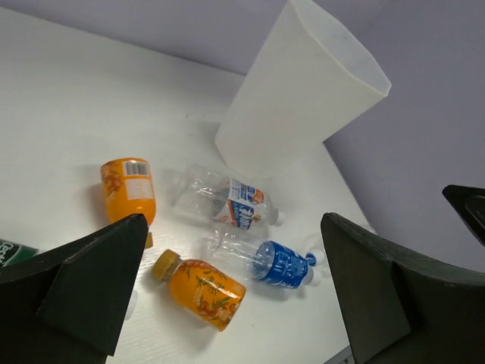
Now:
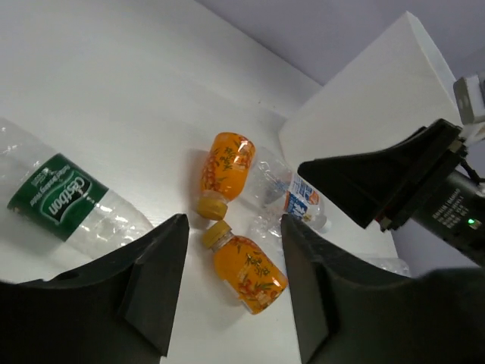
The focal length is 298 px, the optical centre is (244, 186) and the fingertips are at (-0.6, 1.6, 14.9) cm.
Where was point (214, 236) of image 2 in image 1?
[162, 268]
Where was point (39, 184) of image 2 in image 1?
out of view
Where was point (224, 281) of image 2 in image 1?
[185, 309]
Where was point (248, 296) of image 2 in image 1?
[209, 316]
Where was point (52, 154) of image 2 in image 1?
out of view
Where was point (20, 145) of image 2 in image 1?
out of view
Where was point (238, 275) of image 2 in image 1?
[194, 300]
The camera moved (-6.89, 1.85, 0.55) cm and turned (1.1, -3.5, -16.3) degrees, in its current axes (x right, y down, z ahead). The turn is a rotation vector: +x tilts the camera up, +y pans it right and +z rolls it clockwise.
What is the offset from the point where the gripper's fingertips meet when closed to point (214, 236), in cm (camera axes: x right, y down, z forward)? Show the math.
In image 1: (162, 268)
Lens distortion: small
With the camera's turn undone = (162, 268) rotated by (-1.1, 3.5, 16.3) degrees = (161, 249)
Parallax in x = 161 − 214 = -53 px
Pixels from centre = 161 − 244 = -83 px
Depth = (focal length × move right − pixels from centre × move ahead) ÷ parallax = (298 × (-6.89) − (-83) × 0.55) ÷ (-53) = (-2053.22 − (-45.65)) ÷ (-53) = -2007.57 ÷ (-53) = 37.9 cm
Right of the camera = (x − centre x) × depth ÷ focal length = (214 − 244) × 37.9 ÷ 298 = -3.8 cm
Down from the camera = (y − centre y) × depth ÷ focal length = (236 − 186) × 37.9 ÷ 298 = 6.4 cm
Offset = (right, down, depth) − fingertips = (-3.8, 6.4, 37.9) − (-0.6, 1.6, 14.9) = (-3.2, 4.8, 23.0) cm
Between the fingers? no
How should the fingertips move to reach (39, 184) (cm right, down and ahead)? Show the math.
In image 1: out of view, so can't triangulate
Depth ≈ 24.7 cm
Right of the camera ≈ -17.3 cm
Down from the camera ≈ -0.1 cm
Offset = (right, down, depth) − fingertips = (-17.3, -0.1, 24.7) − (-0.6, 1.6, 14.9) = (-16.7, -1.7, 9.8) cm
Between the fingers? no
